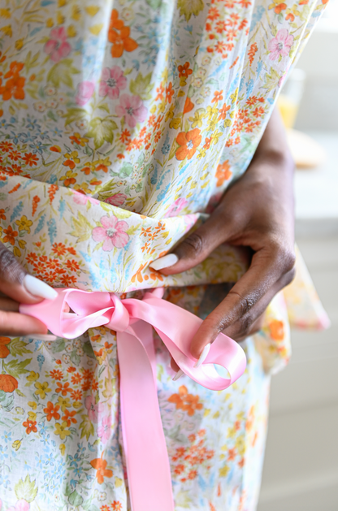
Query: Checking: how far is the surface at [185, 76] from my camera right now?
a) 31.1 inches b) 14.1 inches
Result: b
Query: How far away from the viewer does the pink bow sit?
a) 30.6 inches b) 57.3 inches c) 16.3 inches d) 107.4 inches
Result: c
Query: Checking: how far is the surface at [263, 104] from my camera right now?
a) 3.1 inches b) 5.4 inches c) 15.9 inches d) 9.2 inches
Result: c
